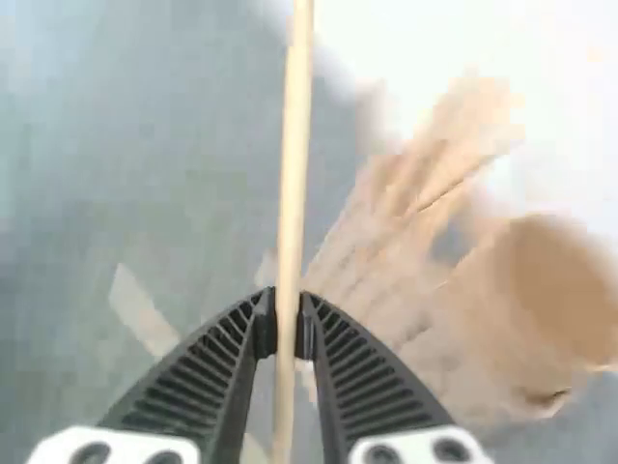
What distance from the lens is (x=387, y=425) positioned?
8.3 cm

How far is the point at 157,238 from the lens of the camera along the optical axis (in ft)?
1.25

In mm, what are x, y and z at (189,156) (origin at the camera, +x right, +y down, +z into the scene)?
(-119, -74, 454)

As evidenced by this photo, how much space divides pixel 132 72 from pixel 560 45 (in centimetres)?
43.8

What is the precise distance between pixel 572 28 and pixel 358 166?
23.8 centimetres

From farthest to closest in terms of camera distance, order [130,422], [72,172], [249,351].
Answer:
[72,172], [249,351], [130,422]

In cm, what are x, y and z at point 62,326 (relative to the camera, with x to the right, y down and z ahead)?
(-17.5, 7.1, 31.8)

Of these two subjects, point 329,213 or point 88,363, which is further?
point 329,213

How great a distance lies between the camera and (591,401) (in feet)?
1.27

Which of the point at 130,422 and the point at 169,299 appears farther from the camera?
the point at 169,299

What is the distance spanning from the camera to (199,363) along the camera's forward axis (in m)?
0.10

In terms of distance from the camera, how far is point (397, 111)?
0.47 m

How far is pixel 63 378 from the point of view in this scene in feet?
0.98

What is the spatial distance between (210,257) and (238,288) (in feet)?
0.13

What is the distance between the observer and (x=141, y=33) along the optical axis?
0.57m

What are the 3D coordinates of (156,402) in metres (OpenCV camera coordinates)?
(-0.029, 0.034, 0.086)

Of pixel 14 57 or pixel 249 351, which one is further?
pixel 14 57

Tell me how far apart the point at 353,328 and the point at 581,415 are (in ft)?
1.23

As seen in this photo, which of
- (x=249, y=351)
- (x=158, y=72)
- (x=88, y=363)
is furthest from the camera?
(x=158, y=72)

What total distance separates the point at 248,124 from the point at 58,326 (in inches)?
11.57

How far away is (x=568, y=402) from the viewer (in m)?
0.38

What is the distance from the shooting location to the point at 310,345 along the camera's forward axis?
4.63 inches

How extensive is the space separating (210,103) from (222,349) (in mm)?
458
